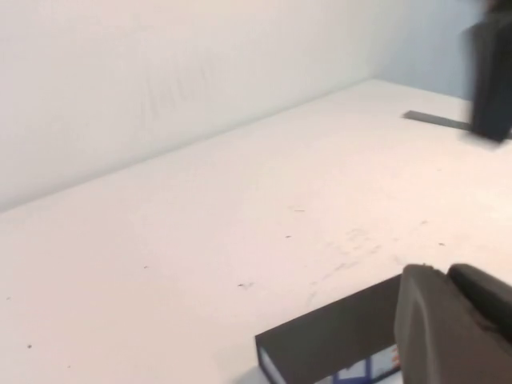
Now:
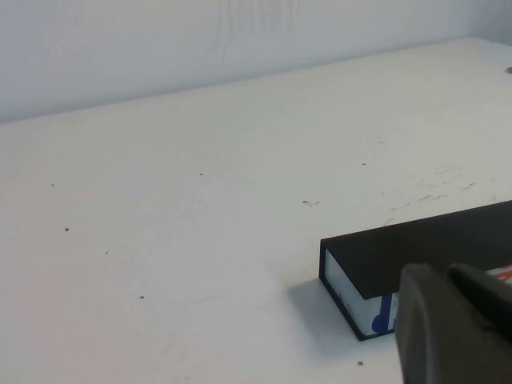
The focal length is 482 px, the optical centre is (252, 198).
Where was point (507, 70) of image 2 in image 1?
[404, 116]
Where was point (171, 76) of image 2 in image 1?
[104, 162]
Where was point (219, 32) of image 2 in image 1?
[143, 116]
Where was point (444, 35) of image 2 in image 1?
[349, 81]
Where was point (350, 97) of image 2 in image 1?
[271, 161]
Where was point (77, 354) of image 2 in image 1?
out of view
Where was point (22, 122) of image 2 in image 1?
out of view
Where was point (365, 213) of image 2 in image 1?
[292, 290]
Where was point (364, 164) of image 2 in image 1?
[288, 236]
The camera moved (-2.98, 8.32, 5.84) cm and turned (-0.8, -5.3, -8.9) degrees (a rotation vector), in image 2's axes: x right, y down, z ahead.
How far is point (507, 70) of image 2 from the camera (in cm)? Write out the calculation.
Same point in image 1: (404, 116)
Lens distortion: small
With the camera's turn undone = (404, 116) rotated by (0.8, 5.3, 8.9) degrees = (467, 135)
Disparity in y = 135 - 70 = 65 px
Pixels from centre = 135 - 198 = -63 px
Depth = (focal length * move down - pixels from centre * move ahead) / disparity = (482 * 8.32 - (-63) * 5.84) / 65 = (4010.24 - (-367.92)) / 65 = 4378.16 / 65 = 67.4 cm
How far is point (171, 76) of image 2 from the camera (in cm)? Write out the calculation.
Same point in image 1: (104, 162)
Lens distortion: small
With the camera's turn undone = (104, 162) rotated by (0.8, 5.3, 8.9) degrees = (159, 138)
Disparity in y = 138 - 76 = 62 px
Pixels from centre = 138 - 198 = -60 px
Depth = (focal length * move down - pixels from centre * move ahead) / disparity = (482 * 8.32 - (-60) * 5.84) / 62 = (4010.24 - (-350.4)) / 62 = 4360.64 / 62 = 70.3 cm
